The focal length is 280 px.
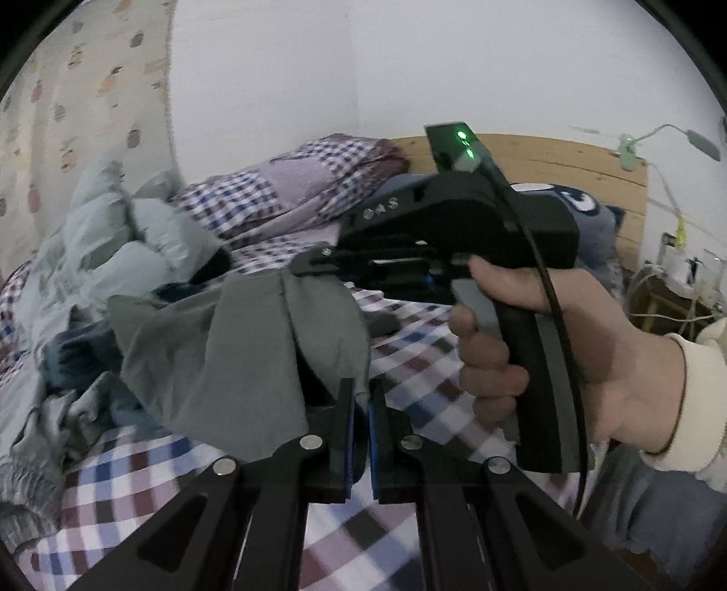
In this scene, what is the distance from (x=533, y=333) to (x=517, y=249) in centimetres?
4.0

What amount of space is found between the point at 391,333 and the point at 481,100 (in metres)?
1.095

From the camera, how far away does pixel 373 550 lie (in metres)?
0.132

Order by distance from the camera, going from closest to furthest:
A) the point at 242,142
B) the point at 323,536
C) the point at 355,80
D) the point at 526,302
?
1. the point at 526,302
2. the point at 323,536
3. the point at 242,142
4. the point at 355,80

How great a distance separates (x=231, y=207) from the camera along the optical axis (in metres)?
0.741

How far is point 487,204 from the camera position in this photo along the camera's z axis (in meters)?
0.102

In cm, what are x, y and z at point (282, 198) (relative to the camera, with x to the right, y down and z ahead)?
(-25.0, -38.8, 84.7)

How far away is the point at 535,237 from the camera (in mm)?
101

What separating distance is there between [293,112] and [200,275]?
1.118 meters

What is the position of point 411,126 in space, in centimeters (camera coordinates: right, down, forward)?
(26.1, -93.0, 112.8)

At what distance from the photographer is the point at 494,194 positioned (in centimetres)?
11.2

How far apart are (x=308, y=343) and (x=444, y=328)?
0.803 ft

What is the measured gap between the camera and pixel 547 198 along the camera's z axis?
10.2 cm

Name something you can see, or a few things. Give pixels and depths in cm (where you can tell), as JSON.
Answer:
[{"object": "checked bedsheet", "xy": [136, 473]}, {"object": "pale jacket", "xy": [122, 241], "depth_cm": 40.9}, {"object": "wooden headboard", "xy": [568, 163], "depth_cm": 64.2}, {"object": "grey garment", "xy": [236, 345]}]

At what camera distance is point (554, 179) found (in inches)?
27.99

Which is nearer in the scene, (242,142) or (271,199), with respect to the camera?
(271,199)

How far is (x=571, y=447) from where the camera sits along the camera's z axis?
0.294ft

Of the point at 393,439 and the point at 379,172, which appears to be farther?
the point at 379,172
